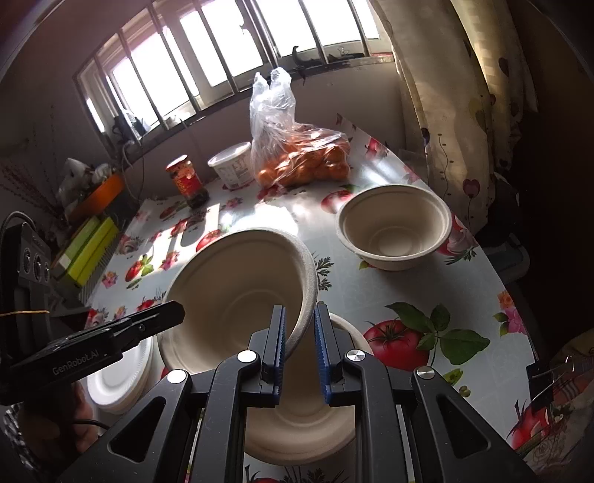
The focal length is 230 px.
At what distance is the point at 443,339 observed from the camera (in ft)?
0.550

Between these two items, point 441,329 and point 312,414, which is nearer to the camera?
point 312,414

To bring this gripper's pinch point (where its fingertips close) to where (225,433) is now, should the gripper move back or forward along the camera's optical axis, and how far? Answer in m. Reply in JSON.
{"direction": "back", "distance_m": 0.085}

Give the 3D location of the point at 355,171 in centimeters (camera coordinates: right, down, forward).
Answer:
(11.7, -16.1, 42.2)

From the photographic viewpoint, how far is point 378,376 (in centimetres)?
6.6

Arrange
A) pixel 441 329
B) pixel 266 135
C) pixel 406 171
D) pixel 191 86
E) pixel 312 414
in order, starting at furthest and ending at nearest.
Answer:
pixel 191 86
pixel 266 135
pixel 406 171
pixel 441 329
pixel 312 414

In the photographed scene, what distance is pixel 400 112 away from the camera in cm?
56.3

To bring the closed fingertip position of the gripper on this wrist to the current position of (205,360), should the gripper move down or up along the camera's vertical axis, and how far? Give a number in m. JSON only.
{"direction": "down", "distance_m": 0.048}

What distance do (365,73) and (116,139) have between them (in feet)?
3.083

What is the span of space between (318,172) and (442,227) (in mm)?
274

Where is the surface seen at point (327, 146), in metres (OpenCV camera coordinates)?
(0.060, -0.202, 0.399)

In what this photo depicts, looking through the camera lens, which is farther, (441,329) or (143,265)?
(143,265)

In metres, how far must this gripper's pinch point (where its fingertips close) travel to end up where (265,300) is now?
0.067

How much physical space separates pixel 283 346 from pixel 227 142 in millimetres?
723

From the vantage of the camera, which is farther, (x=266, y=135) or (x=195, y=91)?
(x=195, y=91)

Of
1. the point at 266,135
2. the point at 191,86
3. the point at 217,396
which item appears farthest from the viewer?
the point at 191,86

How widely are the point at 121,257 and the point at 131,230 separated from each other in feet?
0.346

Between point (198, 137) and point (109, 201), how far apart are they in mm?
409

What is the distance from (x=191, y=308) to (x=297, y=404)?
0.406ft

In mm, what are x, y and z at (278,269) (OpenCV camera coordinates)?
(-15, 14, 181)

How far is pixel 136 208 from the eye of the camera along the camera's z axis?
777 millimetres

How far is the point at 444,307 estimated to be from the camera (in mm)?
189

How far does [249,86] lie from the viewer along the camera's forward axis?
0.562 meters

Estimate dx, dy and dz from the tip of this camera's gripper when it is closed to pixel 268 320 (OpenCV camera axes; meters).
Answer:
(-0.024, 0.020, 0.051)

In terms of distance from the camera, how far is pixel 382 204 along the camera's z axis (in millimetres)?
275

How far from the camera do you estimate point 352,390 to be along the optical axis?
0.217ft

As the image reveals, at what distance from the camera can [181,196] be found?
2.267ft
